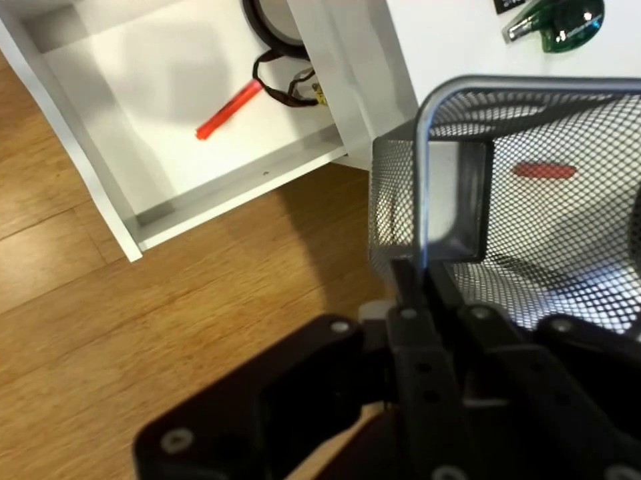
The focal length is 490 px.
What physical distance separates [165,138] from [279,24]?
0.767 feet

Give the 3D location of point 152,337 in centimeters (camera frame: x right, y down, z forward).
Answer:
(-38.4, 22.4, 112.7)

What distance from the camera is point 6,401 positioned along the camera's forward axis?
106.0 cm

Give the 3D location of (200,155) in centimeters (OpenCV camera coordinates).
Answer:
(-17.9, -12.6, 73.6)

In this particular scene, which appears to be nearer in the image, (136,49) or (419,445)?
(419,445)

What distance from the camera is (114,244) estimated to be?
1.054m

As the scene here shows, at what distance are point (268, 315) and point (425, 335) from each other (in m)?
1.112

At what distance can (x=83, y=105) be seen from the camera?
0.674m

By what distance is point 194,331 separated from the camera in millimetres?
1156

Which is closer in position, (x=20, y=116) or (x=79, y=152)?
(x=79, y=152)

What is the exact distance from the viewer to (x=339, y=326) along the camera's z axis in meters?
0.120

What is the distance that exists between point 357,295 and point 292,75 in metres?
0.674

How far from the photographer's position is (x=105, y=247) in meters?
1.049

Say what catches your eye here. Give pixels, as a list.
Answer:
- cup (585, 227)

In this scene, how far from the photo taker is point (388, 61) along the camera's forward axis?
0.419 m

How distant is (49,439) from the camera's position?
110.7 cm

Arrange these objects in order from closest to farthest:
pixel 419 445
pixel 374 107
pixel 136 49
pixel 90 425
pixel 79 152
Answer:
pixel 419 445
pixel 374 107
pixel 79 152
pixel 136 49
pixel 90 425

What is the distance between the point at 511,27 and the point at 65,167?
0.891m
